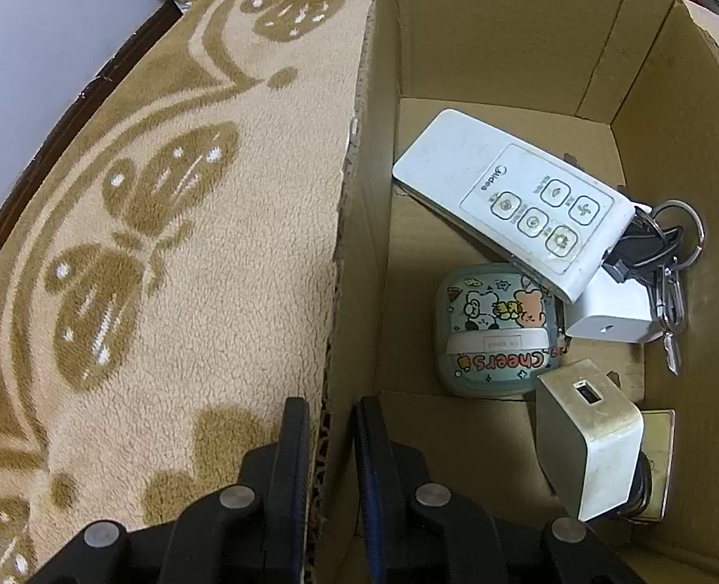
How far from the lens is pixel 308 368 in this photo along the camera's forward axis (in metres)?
0.208

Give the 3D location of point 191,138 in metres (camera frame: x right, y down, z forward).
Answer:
(-0.116, -0.108, 0.281)

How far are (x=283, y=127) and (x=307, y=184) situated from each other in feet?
0.172

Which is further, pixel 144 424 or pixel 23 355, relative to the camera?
pixel 23 355

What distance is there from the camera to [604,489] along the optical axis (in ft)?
0.421

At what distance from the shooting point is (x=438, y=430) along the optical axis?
185 millimetres

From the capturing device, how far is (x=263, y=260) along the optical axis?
0.232m

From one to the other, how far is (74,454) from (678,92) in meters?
0.374

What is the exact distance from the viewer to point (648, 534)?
0.467 ft

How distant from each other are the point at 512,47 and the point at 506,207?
0.092 meters

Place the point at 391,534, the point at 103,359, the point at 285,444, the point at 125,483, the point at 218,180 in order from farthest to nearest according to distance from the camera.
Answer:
the point at 218,180 > the point at 103,359 > the point at 125,483 > the point at 285,444 > the point at 391,534

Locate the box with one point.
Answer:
(714, 231)

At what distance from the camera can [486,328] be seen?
0.173 meters

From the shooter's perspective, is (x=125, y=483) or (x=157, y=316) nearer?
(x=125, y=483)

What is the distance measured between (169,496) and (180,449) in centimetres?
2.6

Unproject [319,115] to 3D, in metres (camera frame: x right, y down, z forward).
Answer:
(-0.024, -0.112, 0.266)

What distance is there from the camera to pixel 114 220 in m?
0.268

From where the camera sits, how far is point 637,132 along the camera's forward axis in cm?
19.7
